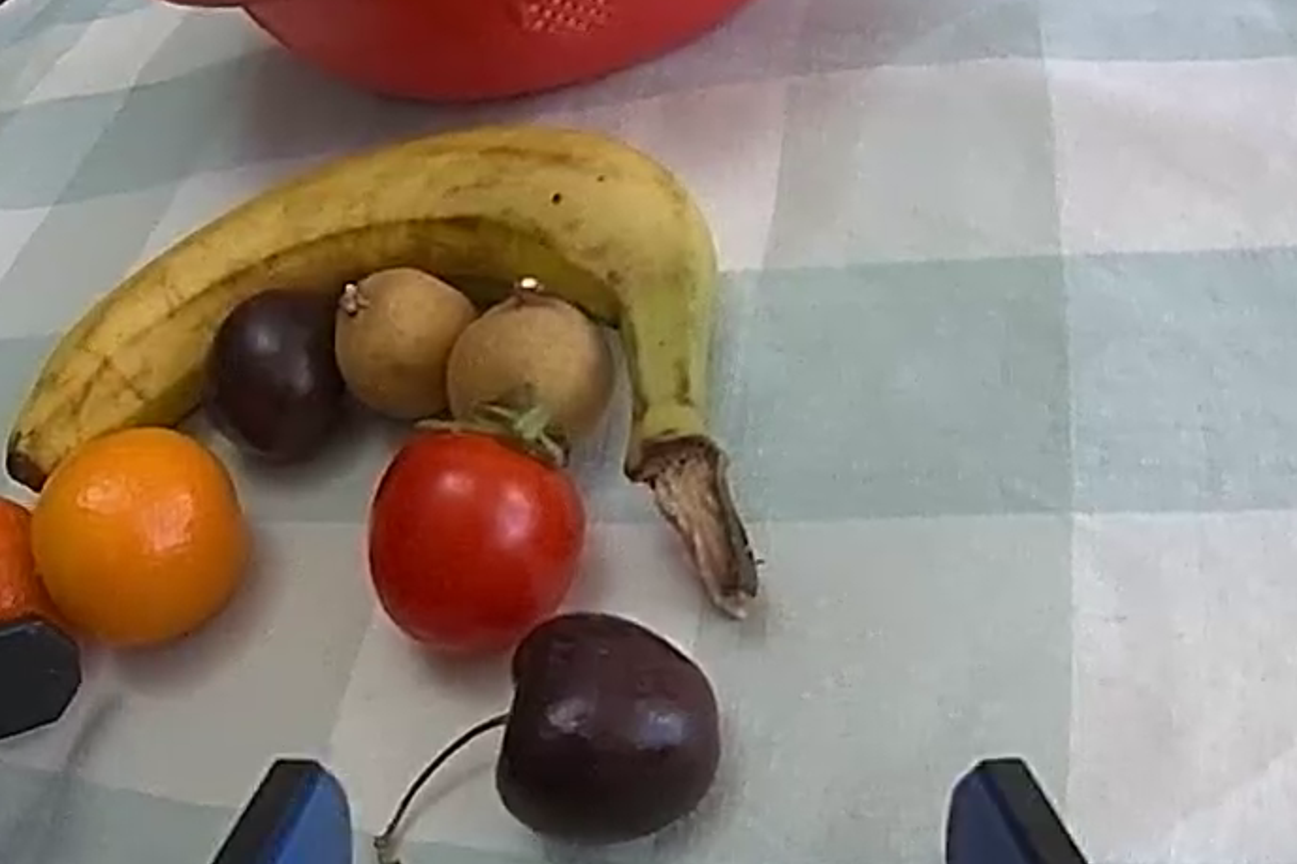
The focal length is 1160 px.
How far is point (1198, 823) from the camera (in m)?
0.12
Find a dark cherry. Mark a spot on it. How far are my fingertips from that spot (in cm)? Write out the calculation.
Where the fingertips would meet: pixel (650, 802), depth: about 12.9 cm
Dark cherry: pixel (610, 723), depth: about 13.5 cm
Forward = object depth - fingertip depth = 13.5 - 12.9 = 0.6 cm
Right of the fingertips: about -0.5 cm
Down from the fingertips: about -0.8 cm
Distance = sqrt(forward^2 + right^2 + down^2) = sqrt(0.6^2 + (-0.5)^2 + (-0.8)^2) = 1.1 cm
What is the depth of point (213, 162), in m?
0.28
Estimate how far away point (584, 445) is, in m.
0.19
